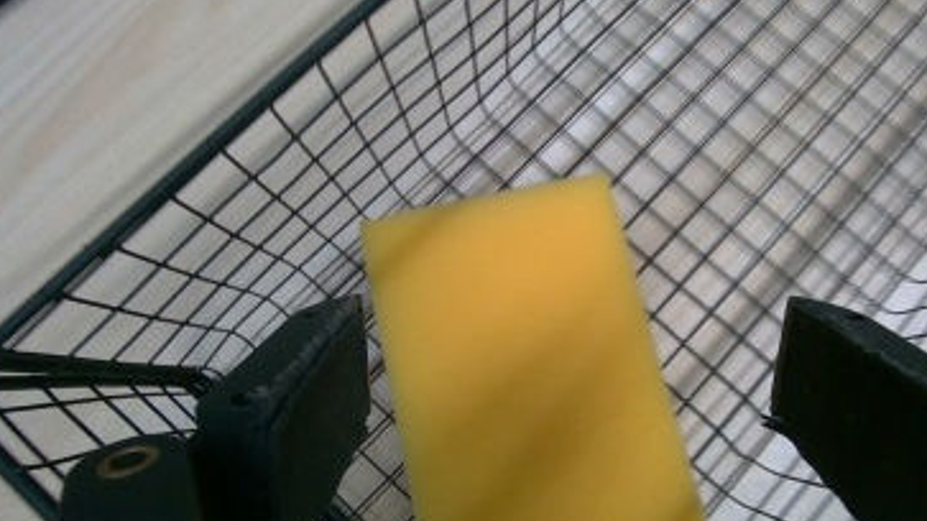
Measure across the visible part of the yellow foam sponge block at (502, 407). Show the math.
Actual span ≈ 6.5 cm
Opposite edges: (400, 428), (661, 375)
Span in pixels = √((661 − 400)² + (428 − 375)²) = 266 px
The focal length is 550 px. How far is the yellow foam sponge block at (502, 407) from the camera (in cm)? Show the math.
Depth = focal length × actual span ÷ span in pixels = 550 × 6.5 ÷ 266 = 13.4 cm
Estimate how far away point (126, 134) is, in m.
0.180
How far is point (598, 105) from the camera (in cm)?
18.6
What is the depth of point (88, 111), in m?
0.181
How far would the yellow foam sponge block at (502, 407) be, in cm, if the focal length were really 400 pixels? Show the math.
Depth = focal length × actual span ÷ span in pixels = 400 × 6.5 ÷ 266 = 9.8 cm
